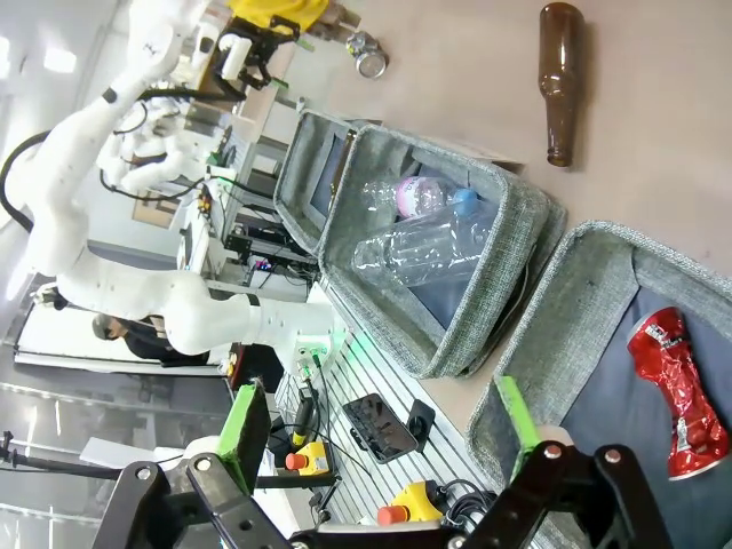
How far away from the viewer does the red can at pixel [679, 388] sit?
About 22.3 centimeters from the camera.

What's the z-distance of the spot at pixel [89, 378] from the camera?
Close to 299.7 centimeters.

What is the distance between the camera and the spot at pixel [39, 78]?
Depth: 247.9 centimeters.

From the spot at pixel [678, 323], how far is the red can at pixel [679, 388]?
Best guess: 4.7 centimeters.

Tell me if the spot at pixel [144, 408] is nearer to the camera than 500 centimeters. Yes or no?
yes

